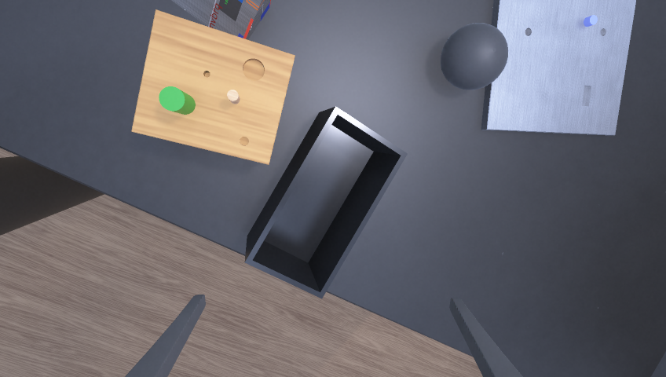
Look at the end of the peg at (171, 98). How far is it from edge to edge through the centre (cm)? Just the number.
1.3
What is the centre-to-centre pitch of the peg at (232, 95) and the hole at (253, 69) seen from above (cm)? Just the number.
2.3
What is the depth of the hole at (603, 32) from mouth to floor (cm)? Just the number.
0.3
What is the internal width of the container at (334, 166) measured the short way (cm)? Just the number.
6.0
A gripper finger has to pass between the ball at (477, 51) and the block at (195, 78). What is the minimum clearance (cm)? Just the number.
13.9
